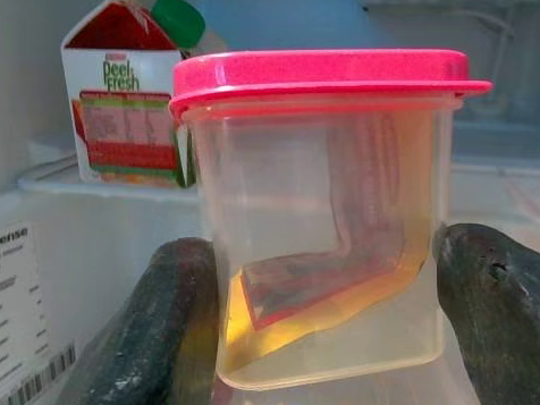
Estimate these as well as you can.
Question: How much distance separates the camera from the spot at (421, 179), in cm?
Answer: about 10 cm

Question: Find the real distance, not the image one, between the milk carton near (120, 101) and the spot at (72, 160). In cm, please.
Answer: about 8 cm

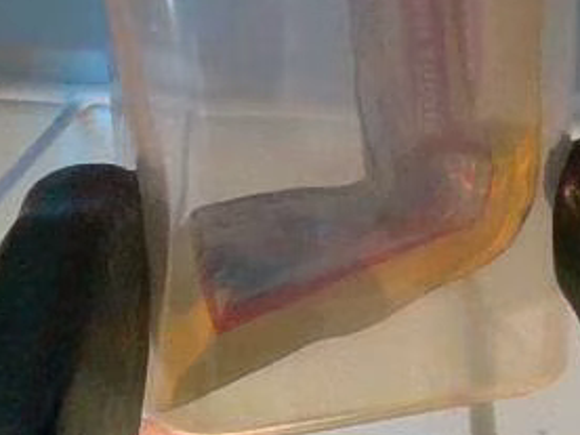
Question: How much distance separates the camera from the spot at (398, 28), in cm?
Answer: about 9 cm

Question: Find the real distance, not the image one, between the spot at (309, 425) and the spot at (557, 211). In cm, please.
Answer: about 4 cm

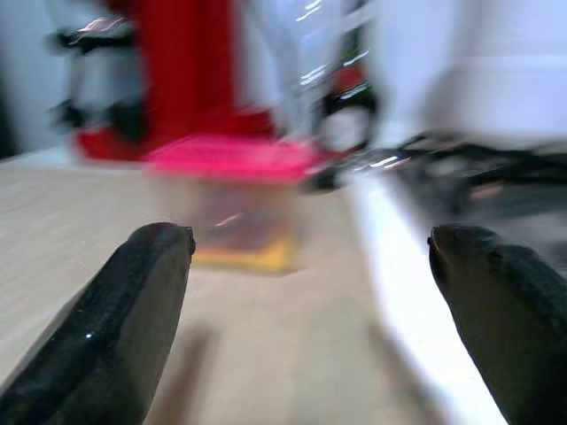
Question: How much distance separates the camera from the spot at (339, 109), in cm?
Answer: about 48 cm

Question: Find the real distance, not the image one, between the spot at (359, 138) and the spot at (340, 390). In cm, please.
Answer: about 40 cm

